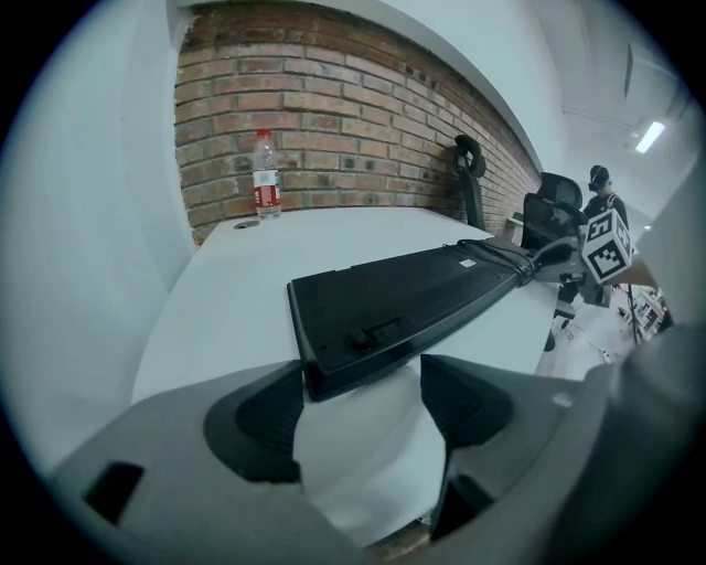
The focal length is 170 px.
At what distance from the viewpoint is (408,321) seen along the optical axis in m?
0.101

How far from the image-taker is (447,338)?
120 mm

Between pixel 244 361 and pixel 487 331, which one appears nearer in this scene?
pixel 244 361

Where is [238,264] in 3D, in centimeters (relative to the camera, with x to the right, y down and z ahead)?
(-17.0, -2.4, 21.2)

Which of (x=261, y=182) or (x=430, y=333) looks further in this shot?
(x=261, y=182)

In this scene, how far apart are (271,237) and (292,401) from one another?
0.982ft

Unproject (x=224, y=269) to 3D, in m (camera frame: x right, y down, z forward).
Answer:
(-0.184, -0.015, 0.197)

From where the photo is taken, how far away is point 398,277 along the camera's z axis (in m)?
0.132

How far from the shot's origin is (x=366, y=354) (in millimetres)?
84

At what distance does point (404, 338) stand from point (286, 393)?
6.9cm

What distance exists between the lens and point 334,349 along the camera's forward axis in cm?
8.6

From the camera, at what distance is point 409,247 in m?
0.291

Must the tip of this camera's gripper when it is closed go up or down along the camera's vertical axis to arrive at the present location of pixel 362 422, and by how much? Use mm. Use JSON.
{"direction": "down", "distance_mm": 29}

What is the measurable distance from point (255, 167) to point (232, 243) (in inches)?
7.94

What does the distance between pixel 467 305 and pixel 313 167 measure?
531mm

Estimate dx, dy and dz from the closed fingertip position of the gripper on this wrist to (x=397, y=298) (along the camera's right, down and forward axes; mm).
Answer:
(21, -41, 5)

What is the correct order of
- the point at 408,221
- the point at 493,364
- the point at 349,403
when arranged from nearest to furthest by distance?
the point at 349,403, the point at 493,364, the point at 408,221

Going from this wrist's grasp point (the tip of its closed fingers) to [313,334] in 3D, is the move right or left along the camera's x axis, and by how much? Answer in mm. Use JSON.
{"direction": "left", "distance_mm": 33}

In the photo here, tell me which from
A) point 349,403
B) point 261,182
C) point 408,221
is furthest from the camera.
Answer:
point 408,221

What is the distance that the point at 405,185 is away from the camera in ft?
2.022

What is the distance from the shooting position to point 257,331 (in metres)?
0.125

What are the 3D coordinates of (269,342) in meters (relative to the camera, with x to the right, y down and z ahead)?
(-0.068, 0.049, 0.118)

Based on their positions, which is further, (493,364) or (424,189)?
(424,189)

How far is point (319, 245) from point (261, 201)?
23.3 centimetres

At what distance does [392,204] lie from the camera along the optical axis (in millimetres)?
638

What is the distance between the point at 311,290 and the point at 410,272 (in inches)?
3.47

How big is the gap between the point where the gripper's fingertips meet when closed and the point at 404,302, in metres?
0.045
